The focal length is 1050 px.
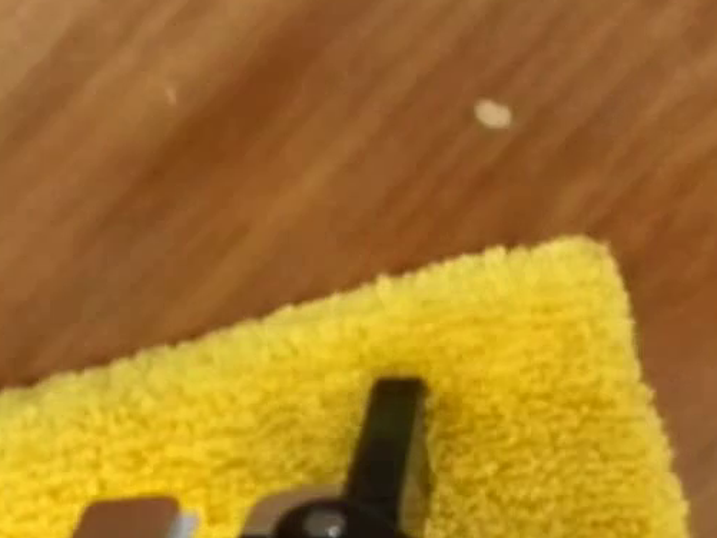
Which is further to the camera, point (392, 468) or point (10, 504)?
point (10, 504)

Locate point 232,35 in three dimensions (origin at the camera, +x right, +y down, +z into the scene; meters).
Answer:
(-0.019, -0.036, 0.167)

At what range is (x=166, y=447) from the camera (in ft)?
0.560

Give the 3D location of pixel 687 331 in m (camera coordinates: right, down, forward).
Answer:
(0.058, 0.011, 0.179)

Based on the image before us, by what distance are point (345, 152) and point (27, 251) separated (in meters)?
0.051

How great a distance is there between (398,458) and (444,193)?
52 mm

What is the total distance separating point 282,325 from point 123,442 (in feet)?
0.098

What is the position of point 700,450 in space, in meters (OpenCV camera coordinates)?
(0.063, 0.033, 0.185)

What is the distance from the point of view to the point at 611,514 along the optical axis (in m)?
0.171

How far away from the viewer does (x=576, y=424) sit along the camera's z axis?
0.170 m

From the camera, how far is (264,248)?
0.573 feet

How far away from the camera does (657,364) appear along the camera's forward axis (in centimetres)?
18.1

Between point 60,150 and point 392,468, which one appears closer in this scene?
point 392,468

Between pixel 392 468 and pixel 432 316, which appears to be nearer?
pixel 392 468

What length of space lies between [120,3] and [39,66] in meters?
0.015

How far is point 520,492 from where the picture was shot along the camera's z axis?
0.560ft

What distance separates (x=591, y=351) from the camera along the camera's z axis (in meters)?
0.169

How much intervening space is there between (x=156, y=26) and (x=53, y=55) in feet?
0.051

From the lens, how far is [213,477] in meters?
0.171

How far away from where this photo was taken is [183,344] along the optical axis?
0.569ft
